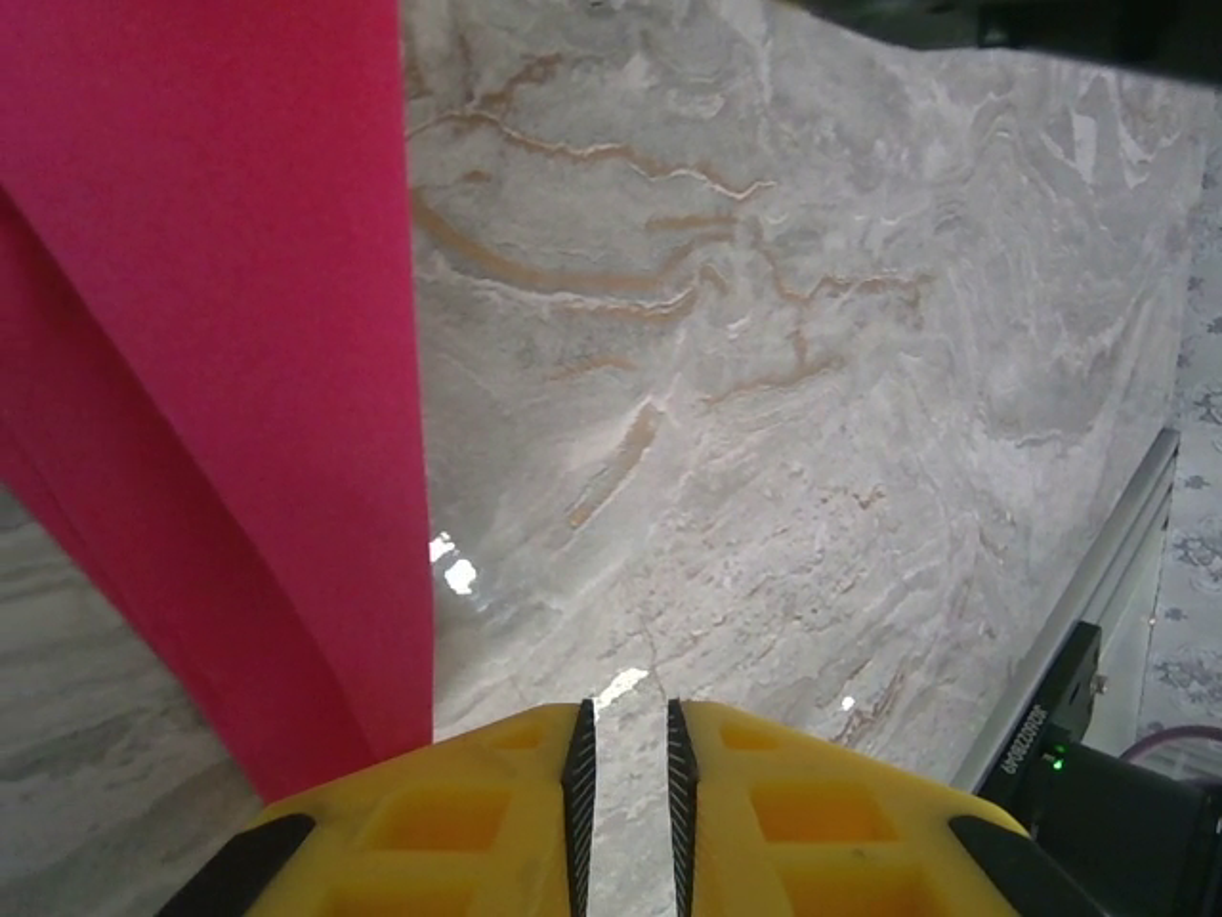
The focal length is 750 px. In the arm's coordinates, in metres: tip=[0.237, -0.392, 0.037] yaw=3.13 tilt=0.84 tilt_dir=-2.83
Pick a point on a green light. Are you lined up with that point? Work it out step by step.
Green light: at (1056, 765)
Spot straight below the gripper: (515, 680)
Error right in the image ≈ 0.276 m
Error up in the image ≈ -0.144 m
Image right, in the arm's axes = (cos(yaw), sin(yaw)) = (cos(3.13), sin(3.13)) = (-1.000, 0.012)
Image up, in the arm's axes = (-sin(yaw), cos(yaw)) = (-0.012, -1.000)
Move = error right × image right + error up × image up = 0.276 × (-1.000, 0.012) + (-0.144) × (-0.012, -1.000) = (-0.274, 0.147) m
Target = tip + move = (0.237, -0.392) + (-0.274, 0.147) = (-0.037, -0.245) m
Length of the move = √((-0.274)² + 0.147²) = 0.311 m
Lined up (within 0.02 m)? 0.311 ≥ 0.02, so no
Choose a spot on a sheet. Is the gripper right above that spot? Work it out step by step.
Sheet: at (210, 344)
Spot straight below the gripper: (515, 680)
Error right in the image ≈ -0.037 m
Error up in the image ≈ 0.051 m
Image right, in the arm's axes = (cos(yaw), sin(yaw)) = (cos(3.13), sin(3.13)) = (-1.000, 0.012)
Image up, in the arm's axes = (-sin(yaw), cos(yaw)) = (-0.012, -1.000)
Move = error right × image right + error up × image up = -0.037 × (-1.000, 0.012) + 0.051 × (-0.012, -1.000) = (0.036, -0.051) m
Target = tip + move = (0.237, -0.392) + (0.036, -0.051) = (0.273, -0.443) m
Length of the move = √(0.036² + (-0.051)²) = 0.062 m
Lined up (within 0.02 m)? 0.062 ≥ 0.02, so no
